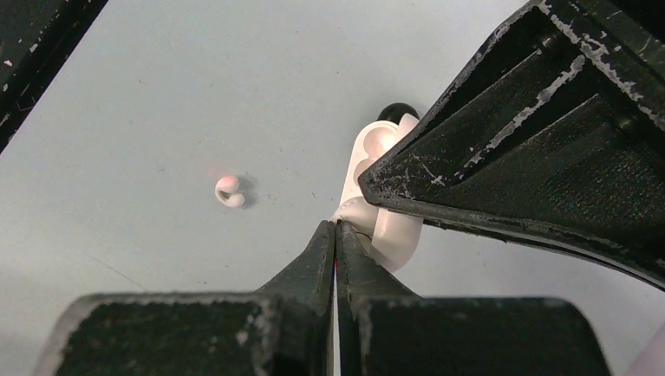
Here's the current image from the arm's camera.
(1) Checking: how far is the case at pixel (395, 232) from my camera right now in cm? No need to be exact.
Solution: 13
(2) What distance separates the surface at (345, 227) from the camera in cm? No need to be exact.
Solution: 13
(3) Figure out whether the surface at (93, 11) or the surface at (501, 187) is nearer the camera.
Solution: surface at (501, 187)
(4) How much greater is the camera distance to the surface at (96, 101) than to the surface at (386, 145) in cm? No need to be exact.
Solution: 13
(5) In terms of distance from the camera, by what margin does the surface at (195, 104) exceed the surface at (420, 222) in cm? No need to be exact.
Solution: 17
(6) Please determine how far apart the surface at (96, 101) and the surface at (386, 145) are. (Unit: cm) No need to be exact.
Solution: 25
